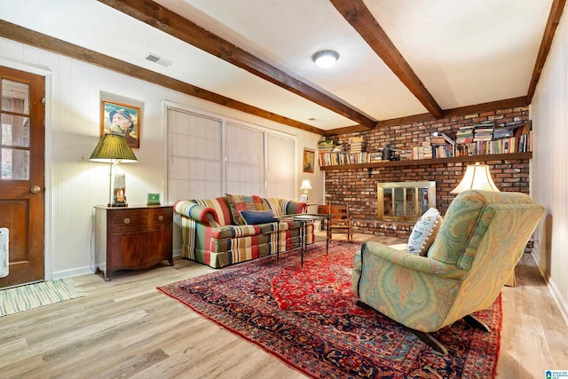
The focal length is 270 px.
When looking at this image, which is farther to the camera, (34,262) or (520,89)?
(520,89)

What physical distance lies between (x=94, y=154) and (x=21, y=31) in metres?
1.27

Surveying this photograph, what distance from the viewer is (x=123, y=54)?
304cm

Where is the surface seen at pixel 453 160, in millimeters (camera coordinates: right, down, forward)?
(3089, -532, 4906)

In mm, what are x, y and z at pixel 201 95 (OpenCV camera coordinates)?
(-1246, -1428, 4098)

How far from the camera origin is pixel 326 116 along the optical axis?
5543 millimetres

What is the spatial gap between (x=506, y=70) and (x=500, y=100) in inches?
53.8

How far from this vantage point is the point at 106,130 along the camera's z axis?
3201 mm

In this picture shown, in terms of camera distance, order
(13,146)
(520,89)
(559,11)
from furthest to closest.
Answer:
(520,89), (13,146), (559,11)

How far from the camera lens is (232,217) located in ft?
13.4

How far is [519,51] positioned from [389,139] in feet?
9.56

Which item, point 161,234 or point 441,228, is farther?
point 161,234

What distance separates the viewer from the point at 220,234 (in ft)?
10.5

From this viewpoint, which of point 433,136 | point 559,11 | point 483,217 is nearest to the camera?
point 483,217

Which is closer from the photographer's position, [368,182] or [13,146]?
[13,146]

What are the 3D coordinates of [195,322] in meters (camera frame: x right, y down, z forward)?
(-0.63, 0.94, 1.91)

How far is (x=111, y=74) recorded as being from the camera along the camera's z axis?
3.23 meters

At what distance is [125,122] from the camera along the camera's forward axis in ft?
11.0

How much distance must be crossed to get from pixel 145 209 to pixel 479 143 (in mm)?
5332

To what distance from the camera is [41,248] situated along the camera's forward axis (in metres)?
2.73

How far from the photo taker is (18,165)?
2.62 m

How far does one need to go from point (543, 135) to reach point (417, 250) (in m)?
2.80

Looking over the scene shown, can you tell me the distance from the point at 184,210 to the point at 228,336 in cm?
217
